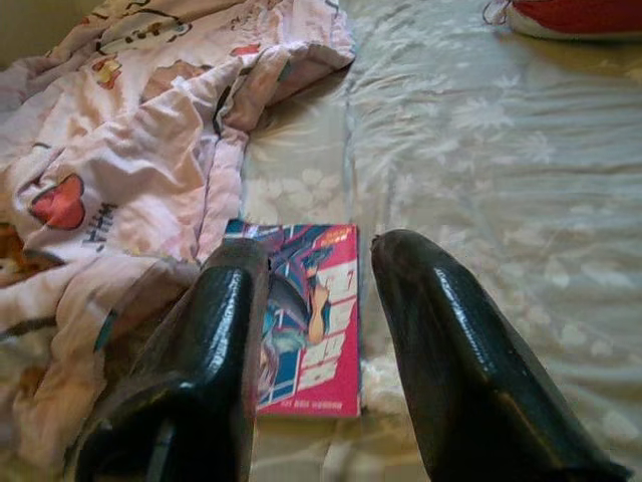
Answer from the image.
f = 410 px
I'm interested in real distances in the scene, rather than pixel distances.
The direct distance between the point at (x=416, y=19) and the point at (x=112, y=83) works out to 25.1 inches.
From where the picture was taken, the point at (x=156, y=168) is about 20.1 inches away.
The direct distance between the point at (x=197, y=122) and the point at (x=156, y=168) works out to 3.4 inches.
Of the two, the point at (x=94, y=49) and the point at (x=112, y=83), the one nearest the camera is the point at (x=112, y=83).
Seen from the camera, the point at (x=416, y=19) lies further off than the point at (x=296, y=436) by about 21.8 inches.
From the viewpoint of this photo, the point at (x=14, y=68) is 30.9 inches away.
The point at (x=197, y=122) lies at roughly 21.5 inches from the camera.
